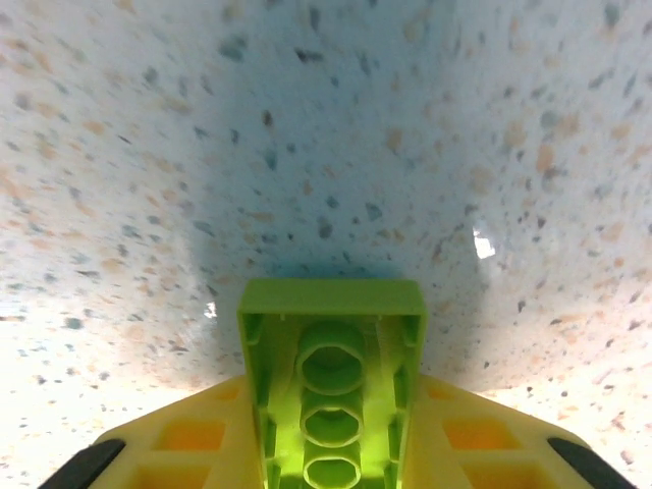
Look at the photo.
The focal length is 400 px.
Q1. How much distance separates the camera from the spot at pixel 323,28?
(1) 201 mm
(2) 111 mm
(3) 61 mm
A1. 3

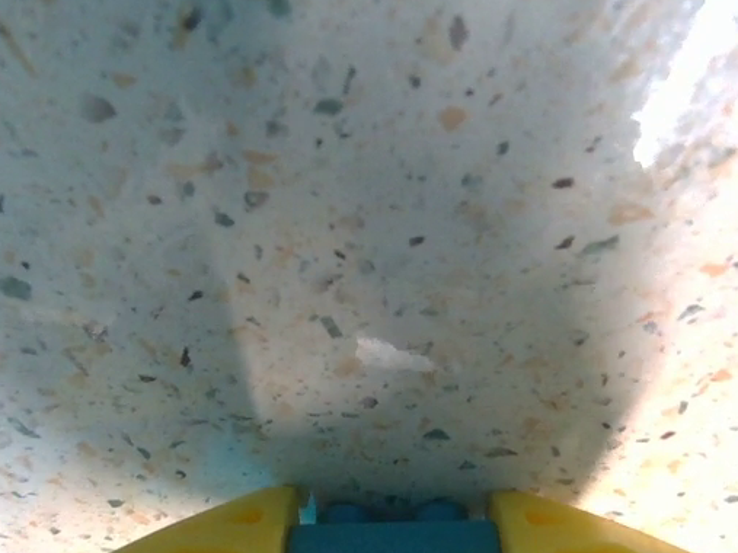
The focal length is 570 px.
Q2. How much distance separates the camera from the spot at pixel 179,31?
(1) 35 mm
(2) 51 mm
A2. 2

